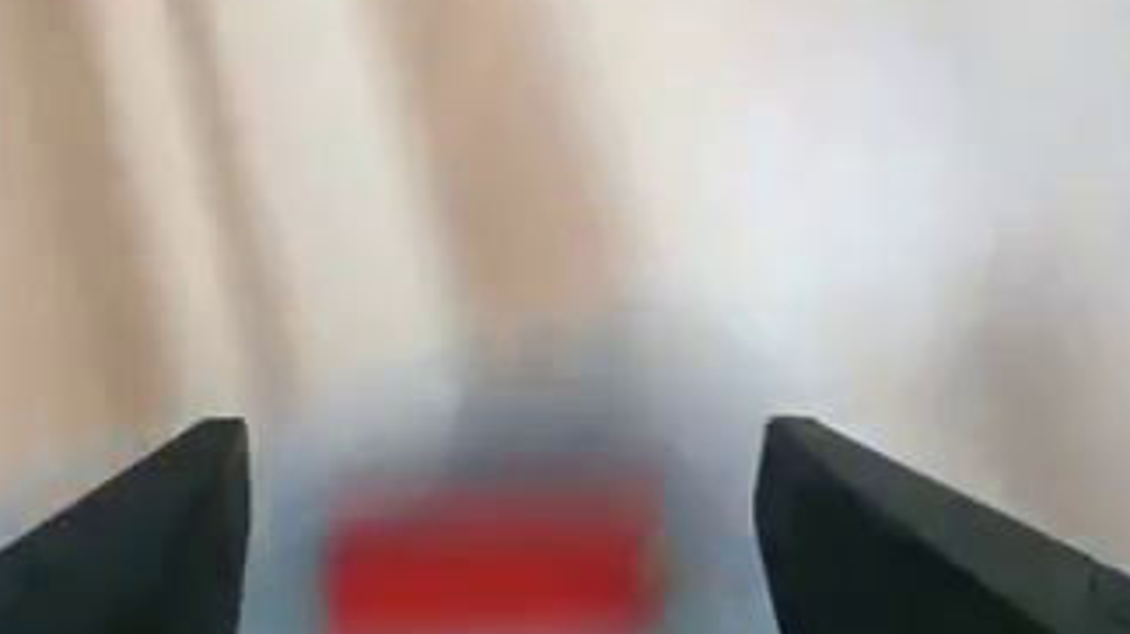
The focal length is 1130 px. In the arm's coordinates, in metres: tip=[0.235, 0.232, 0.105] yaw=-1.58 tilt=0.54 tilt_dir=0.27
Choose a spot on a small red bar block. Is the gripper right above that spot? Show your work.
Small red bar block: at (491, 586)
Spot straight below the gripper: (551, 464)
Offset right in the picture ≈ -0.012 m
Offset up in the picture ≈ -0.023 m
Picture right, in the arm's axes = (cos(yaw), sin(yaw)) = (cos(-1.58), sin(-1.58)) = (-0.009, -1.000)
Picture up, in the arm's axes = (-sin(yaw), cos(yaw)) = (1.000, -0.009)
Move = offset right × picture right + offset up × picture up = -0.012 × (-0.009, -1.000) + (-0.023) × (1.000, -0.009) = (-0.023, 0.012) m
Goal = tip + move = (0.235, 0.232) + (-0.023, 0.012) = (0.212, 0.244) m
Distance to move = √((-0.023)² + 0.012²) = 0.026 m
Lined up (within 0.02 m)? 0.026 ≥ 0.02, so no
